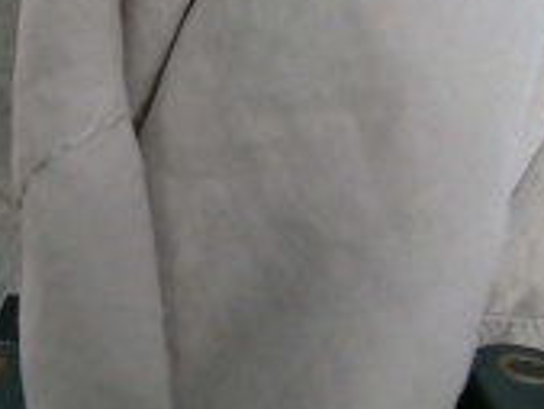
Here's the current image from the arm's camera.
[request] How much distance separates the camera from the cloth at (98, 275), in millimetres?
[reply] approximately 65 mm
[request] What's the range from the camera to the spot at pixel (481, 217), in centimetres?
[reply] approximately 7.3 cm
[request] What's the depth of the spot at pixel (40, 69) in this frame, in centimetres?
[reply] approximately 6.5 cm
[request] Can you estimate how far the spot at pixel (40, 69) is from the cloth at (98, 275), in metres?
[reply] approximately 0.020 m
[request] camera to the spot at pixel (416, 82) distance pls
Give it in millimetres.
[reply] approximately 68 mm
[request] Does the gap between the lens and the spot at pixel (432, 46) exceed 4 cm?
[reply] yes
